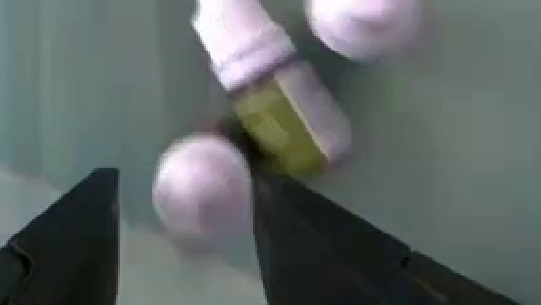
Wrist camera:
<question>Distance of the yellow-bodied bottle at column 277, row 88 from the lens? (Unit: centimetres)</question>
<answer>It's about 12.7 centimeters away.</answer>
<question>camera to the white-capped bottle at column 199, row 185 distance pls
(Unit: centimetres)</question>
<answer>Its depth is about 11.4 centimeters.</answer>
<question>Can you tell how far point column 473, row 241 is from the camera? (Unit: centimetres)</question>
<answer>The depth is 14.7 centimeters.</answer>
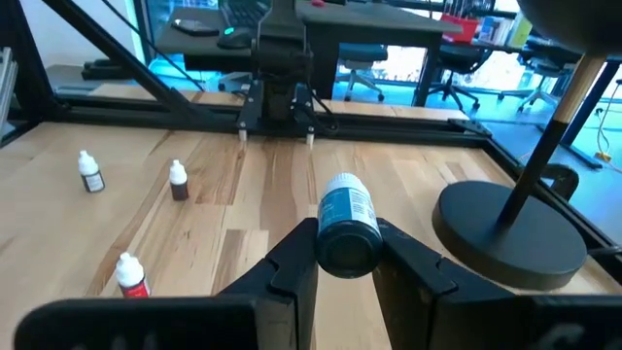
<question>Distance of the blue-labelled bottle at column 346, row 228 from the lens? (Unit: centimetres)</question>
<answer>It's about 8.6 centimeters away.</answer>
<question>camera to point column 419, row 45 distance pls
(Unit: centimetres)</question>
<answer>Its depth is about 88.2 centimeters.</answer>
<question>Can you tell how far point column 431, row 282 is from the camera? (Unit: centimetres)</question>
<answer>The depth is 6.3 centimeters.</answer>
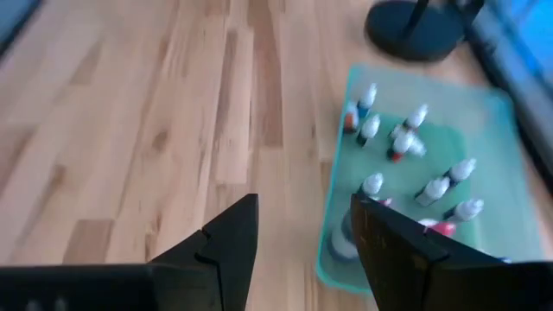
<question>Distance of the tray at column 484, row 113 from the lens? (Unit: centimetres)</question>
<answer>It's about 32.7 centimeters away.</answer>
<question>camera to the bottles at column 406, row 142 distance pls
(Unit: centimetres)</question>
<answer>Its depth is about 32.9 centimeters.</answer>
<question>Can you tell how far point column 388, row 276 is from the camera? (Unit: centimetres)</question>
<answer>The depth is 7.7 centimeters.</answer>
